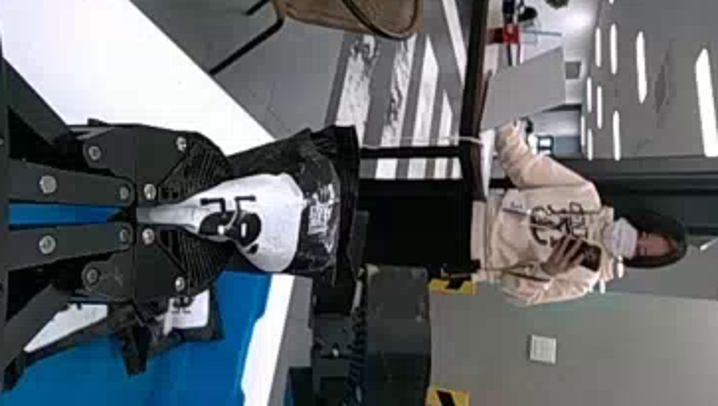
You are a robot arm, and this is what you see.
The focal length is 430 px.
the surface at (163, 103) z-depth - 46.2 centimetres
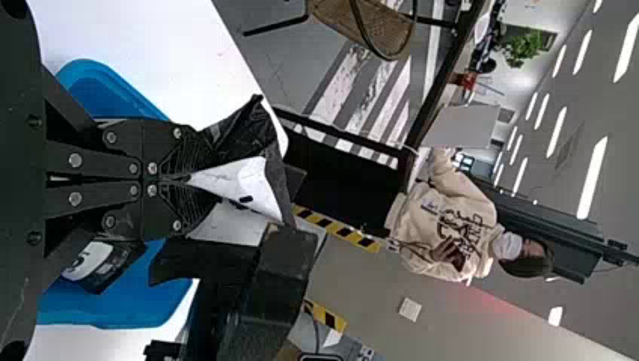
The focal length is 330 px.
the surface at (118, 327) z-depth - 40.4 centimetres
